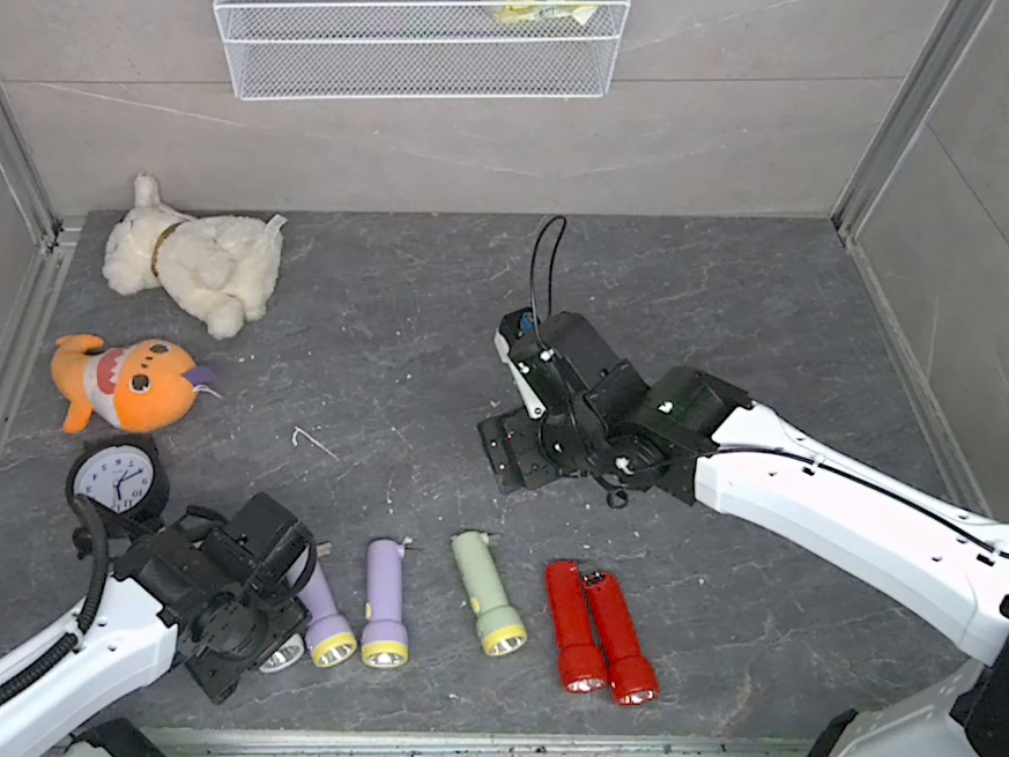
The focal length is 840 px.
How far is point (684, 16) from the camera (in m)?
1.020
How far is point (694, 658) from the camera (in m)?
0.846
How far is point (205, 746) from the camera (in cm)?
81.7
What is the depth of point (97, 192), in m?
1.203
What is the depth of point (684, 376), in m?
0.588
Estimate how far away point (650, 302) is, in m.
1.144
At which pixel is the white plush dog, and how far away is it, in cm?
(220, 272), 103.5 cm
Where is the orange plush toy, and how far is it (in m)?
(147, 385), 0.952 m
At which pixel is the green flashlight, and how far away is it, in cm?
(503, 633), 82.8 cm
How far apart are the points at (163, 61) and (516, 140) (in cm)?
47.7
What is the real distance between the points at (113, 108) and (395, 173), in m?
0.388
